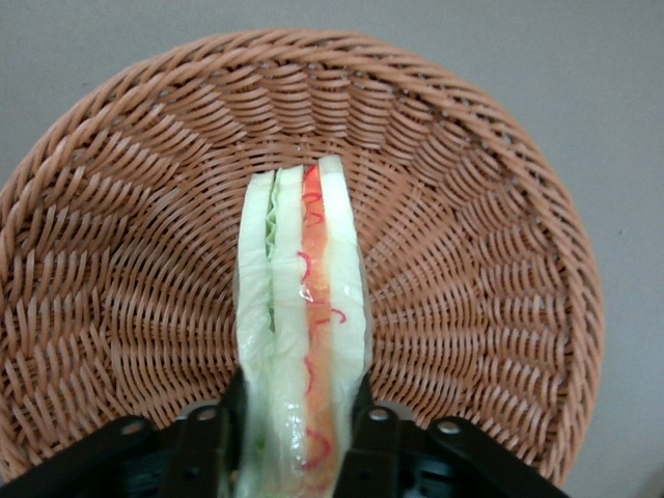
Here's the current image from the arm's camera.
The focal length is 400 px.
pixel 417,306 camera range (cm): 22.7
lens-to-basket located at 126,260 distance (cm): 22.2
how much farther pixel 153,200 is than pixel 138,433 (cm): 11.0
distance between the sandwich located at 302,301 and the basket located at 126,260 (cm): 13.3
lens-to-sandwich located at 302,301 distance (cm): 14.0
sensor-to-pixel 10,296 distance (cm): 18.5
